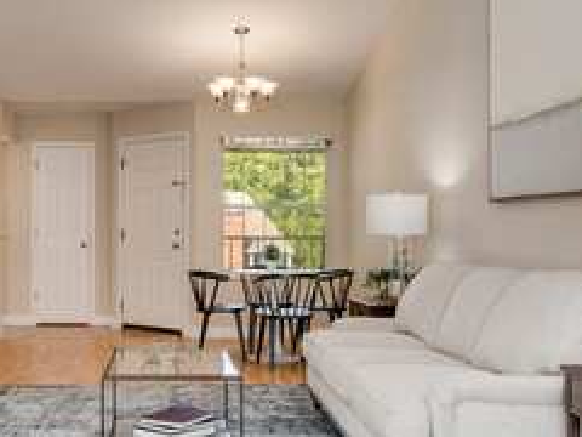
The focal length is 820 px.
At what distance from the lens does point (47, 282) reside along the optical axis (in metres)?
8.76

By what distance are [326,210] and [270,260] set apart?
0.81 metres

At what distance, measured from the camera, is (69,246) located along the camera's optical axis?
881 cm

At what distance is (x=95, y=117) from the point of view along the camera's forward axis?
8852mm

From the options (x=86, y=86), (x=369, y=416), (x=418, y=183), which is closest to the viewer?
(x=369, y=416)

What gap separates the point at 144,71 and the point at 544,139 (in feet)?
13.9

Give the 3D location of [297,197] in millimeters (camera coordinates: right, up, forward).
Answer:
(31, 204, 8299)

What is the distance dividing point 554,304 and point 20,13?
15.3 ft

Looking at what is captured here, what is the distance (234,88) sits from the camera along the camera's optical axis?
6.61 metres

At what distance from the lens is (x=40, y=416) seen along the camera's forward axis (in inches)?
173

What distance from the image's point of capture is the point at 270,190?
8244mm

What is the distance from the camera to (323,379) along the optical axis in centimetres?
422

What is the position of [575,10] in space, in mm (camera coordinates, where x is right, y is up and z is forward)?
(1219, 906, 3846)

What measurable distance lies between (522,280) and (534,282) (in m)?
0.16

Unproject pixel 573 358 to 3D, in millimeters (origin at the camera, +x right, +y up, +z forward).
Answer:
(963, -487, 3047)

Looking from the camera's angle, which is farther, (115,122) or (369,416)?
(115,122)

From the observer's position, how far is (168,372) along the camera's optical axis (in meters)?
3.63

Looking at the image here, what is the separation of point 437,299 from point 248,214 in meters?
3.87

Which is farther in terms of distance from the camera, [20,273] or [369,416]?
[20,273]

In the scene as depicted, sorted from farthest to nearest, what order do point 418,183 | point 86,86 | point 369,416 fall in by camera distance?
point 86,86 → point 418,183 → point 369,416

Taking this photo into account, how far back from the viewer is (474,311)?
3.95 m

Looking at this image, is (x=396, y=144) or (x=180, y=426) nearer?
(x=180, y=426)

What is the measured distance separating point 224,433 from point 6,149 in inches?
216
